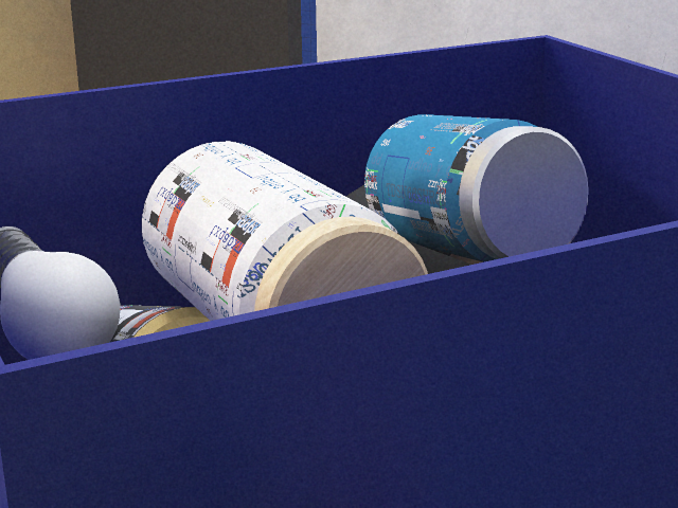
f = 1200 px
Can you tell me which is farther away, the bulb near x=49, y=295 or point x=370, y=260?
bulb near x=49, y=295
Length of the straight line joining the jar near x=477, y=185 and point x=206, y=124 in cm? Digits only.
20.6
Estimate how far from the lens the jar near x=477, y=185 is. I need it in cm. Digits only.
50.2
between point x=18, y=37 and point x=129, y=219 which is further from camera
point x=18, y=37
